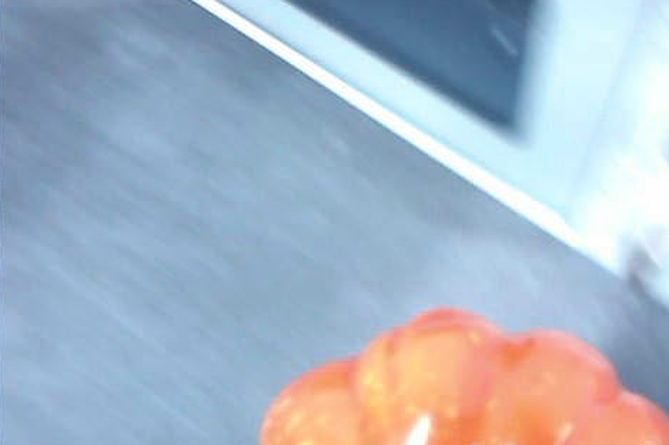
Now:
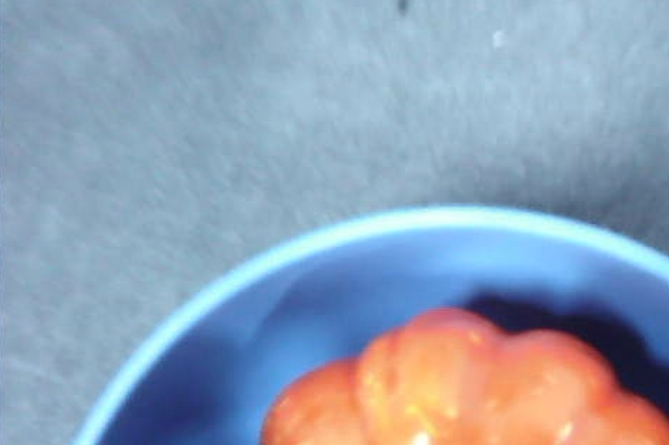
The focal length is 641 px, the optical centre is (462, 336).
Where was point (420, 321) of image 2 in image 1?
moved
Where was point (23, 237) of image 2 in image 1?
out of view
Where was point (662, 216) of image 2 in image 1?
out of view
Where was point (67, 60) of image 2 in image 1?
hidden
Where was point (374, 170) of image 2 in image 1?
out of view
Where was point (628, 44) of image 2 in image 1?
out of view
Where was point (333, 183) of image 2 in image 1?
out of view
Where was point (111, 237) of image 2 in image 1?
out of view
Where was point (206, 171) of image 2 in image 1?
out of view
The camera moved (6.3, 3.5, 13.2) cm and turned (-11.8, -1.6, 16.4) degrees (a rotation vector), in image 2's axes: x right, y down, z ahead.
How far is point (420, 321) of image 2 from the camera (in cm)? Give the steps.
Same point in image 1: it moved, so can't triangulate
Depth by eye ~ 10.5 cm
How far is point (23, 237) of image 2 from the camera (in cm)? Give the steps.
Same point in image 1: out of view, so can't triangulate
Depth by eye ~ 16.7 cm
